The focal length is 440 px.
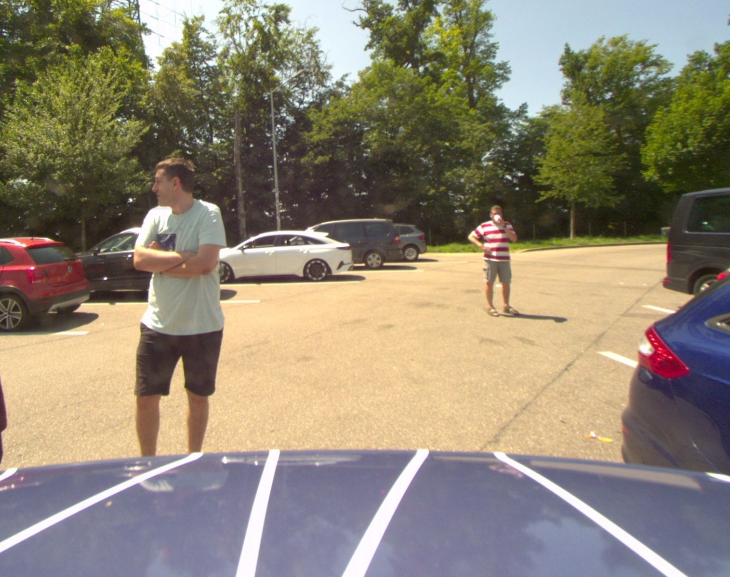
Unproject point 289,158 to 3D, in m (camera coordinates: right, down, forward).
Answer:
(-4.79, -8.07, 26.48)

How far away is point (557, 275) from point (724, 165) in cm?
2034

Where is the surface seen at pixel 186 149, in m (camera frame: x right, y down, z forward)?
(-10.12, -7.79, 22.73)

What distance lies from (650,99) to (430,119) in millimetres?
26139

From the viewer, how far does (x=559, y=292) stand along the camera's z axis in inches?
430

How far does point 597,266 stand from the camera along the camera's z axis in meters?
16.7

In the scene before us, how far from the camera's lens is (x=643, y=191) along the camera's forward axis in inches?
1652

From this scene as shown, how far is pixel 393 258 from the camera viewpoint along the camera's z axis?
15.1m

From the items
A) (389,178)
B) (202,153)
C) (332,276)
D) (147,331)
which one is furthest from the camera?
(389,178)

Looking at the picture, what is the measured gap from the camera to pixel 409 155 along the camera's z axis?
89.1ft

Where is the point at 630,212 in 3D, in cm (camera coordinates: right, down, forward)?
(2101, -643, 4053)

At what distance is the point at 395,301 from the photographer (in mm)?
9840

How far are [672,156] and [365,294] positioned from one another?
26006mm

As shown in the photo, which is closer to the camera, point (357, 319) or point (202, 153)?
point (357, 319)

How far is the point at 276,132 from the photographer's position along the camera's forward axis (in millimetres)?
28048

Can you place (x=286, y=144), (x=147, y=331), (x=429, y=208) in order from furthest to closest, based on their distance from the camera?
(x=429, y=208) > (x=286, y=144) > (x=147, y=331)

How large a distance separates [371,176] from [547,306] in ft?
71.2

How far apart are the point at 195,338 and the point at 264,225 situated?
81.5 ft

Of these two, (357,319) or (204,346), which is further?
(357,319)

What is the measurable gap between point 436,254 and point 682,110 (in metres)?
18.5

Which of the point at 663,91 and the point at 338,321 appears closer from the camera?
the point at 338,321

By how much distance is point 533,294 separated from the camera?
34.7ft

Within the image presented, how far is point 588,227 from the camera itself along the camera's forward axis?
40.3 meters
